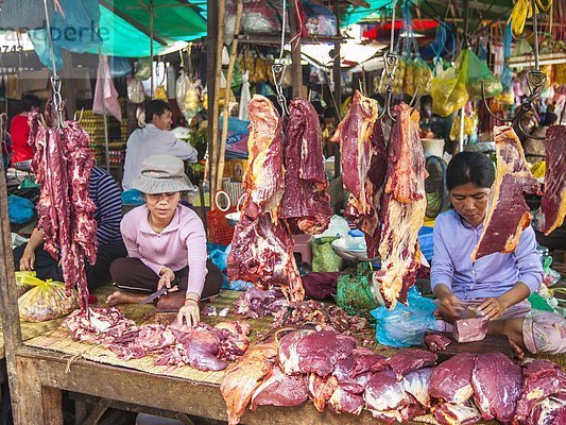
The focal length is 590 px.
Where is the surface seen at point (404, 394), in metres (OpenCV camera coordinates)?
(0.54, 0.82, 2.64)

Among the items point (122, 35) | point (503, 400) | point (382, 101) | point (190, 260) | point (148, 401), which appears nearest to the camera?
point (503, 400)

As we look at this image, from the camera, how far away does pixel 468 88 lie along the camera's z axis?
7.61 m

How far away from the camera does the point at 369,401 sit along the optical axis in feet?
8.70

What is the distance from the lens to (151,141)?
709 centimetres

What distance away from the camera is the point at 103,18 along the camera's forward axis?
8.13 m

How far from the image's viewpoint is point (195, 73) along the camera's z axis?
9.89m

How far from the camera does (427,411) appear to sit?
2.65m

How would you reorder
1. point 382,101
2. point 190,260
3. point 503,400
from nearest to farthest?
1. point 503,400
2. point 190,260
3. point 382,101

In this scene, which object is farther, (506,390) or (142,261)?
(142,261)

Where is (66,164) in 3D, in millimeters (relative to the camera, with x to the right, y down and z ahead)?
(-1240, -277, 3332)

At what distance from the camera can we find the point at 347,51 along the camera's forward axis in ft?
36.4

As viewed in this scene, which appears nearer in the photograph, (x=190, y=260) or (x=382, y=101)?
(x=190, y=260)

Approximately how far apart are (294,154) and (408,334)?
1.22 metres

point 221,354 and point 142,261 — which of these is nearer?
point 221,354

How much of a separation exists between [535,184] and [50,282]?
312cm

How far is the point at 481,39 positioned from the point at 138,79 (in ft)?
19.0

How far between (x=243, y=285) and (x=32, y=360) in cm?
171

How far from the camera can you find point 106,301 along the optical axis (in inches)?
165

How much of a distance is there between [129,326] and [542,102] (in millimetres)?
11758

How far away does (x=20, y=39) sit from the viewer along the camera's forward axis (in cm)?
789

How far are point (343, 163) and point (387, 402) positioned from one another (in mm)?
1084

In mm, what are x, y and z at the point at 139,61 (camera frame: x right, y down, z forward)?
(-2498, -2636, 10165)
